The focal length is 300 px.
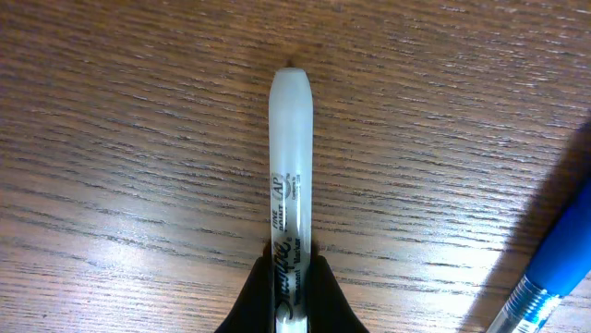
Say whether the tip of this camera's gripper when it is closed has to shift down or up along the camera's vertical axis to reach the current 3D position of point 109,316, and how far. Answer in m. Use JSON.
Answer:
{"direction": "down", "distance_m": 0.020}

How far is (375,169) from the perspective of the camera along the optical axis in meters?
0.09

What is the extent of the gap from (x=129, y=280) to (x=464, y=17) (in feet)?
0.41

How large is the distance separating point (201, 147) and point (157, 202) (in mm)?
23

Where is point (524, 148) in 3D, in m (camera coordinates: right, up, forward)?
(0.064, 0.005, 0.083)

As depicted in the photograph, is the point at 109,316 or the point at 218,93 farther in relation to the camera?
the point at 109,316

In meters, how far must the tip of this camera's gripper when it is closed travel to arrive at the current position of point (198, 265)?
0.03

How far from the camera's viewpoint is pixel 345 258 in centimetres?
9.7

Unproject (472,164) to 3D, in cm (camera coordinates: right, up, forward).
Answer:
(5.0, 0.1, 8.5)

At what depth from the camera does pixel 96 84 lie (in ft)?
0.25

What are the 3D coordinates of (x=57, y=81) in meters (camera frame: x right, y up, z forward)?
(-0.062, 0.022, 0.077)

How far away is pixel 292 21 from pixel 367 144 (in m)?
0.04

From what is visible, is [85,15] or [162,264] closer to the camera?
[85,15]

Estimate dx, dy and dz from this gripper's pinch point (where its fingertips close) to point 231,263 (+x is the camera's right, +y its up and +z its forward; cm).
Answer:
(-2.1, 0.3, 0.3)

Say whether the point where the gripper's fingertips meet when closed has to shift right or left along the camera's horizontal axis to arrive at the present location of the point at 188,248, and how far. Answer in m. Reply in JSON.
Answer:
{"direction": "left", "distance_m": 0.034}

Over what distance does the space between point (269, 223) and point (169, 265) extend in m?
0.04

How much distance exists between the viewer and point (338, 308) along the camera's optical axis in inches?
2.44

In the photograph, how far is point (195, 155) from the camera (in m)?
0.08

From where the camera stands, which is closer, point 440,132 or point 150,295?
point 440,132

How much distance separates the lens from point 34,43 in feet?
0.24

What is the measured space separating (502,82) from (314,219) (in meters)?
0.06

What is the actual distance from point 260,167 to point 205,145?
0.054 ft

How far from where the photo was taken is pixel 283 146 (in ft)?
0.24

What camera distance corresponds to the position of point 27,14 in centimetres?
7.1

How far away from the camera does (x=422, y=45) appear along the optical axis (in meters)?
0.07
